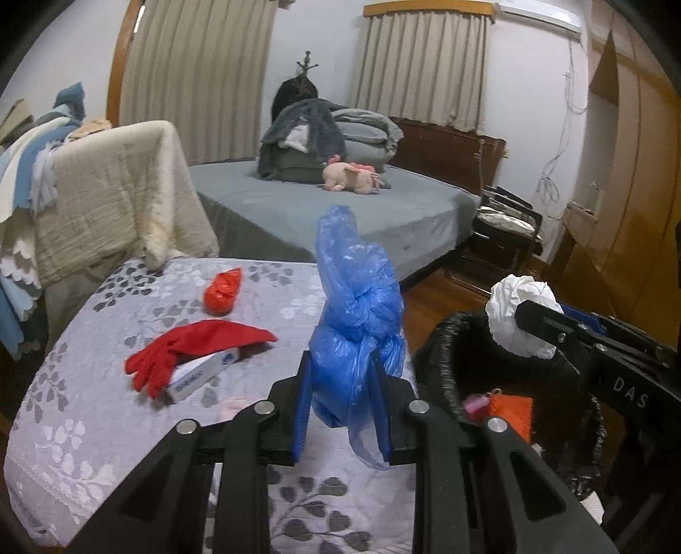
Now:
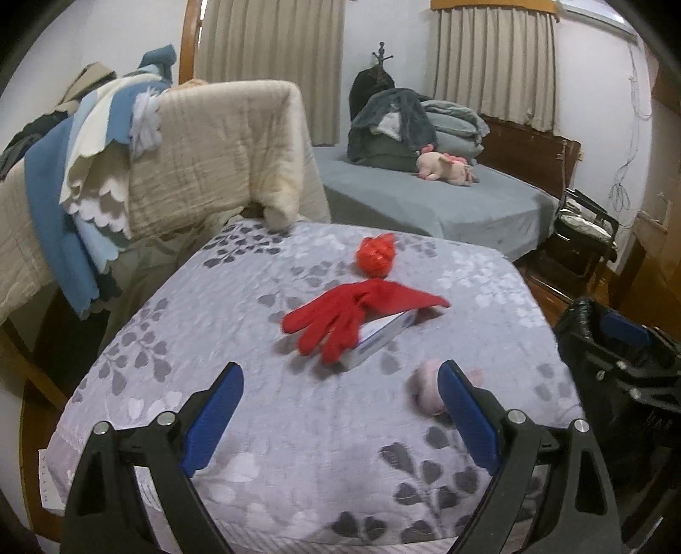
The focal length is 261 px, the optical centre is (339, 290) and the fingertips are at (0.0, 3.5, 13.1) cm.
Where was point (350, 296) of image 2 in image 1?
[165, 343]
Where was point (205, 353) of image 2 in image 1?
[87, 389]
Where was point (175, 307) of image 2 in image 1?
[72, 350]
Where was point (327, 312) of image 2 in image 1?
[149, 358]
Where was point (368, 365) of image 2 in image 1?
[192, 399]
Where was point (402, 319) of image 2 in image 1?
[219, 358]
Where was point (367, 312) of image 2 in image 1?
[179, 355]
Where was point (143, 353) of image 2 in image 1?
[51, 390]
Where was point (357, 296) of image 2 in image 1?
[171, 343]
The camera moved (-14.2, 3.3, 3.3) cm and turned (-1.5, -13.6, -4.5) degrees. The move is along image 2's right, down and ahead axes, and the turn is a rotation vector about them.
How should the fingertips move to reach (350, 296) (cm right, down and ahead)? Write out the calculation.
Same point in image 1: (165, 343)
Lens distortion: too large to triangulate
Depth by eye ≈ 24.1 cm
Right of the camera = (x − centre x) × depth ÷ focal length = (350 − 339) × 24.1 ÷ 261 = 1.0 cm
Down from the camera = (y − centre y) × depth ÷ focal length = (296 − 290) × 24.1 ÷ 261 = 0.6 cm
From the fingertips = (right, down, depth) − fingertips = (1.0, 0.6, 24.1) − (0.0, 3.5, 13.1) = (1.0, -2.9, 11.0) cm
Between the fingers? no
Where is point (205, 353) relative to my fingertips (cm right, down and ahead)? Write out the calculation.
Same point in image 1: (87, 389)
Lens distortion: too large to triangulate
Depth by eye ≈ 24.1 cm
Right of the camera ≈ -13.9 cm
Down from the camera ≈ 6.5 cm
From the fingertips = (right, down, depth) − fingertips = (-13.9, 6.5, 24.1) − (0.0, 3.5, 13.1) = (-13.9, 3.0, 11.0) cm
Between the fingers? no
